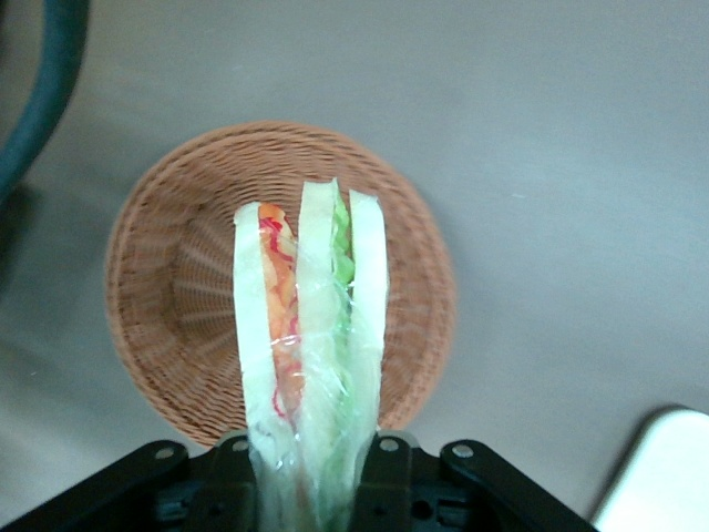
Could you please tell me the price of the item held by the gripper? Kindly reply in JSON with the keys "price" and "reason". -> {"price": null, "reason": "The price can't be determined from the photo."}
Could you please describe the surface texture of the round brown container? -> It has a woven, wicker-like texture.
what is distance of the spot at pixel x=665, y=239 to the camera
In centimeters, please. Tell me briefly. -> About 36.0 centimetres from the camera.
The sandwich at x=311, y=355 is how far from the camera (centimeters)? Tell me briefly. -> Maybe 12.8 centimetres.
If I'm looking through this camera, how far away is the basket at x=167, y=288 (centimeters)? Tell me briefly. -> It's 39.7 centimetres away.
Camera-to-spot at pixel x=191, y=320 range (centimeters)? Tell me briefly. -> 40.3 centimetres from the camera.
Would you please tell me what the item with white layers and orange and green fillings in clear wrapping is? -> It is a wrapped sandwich.
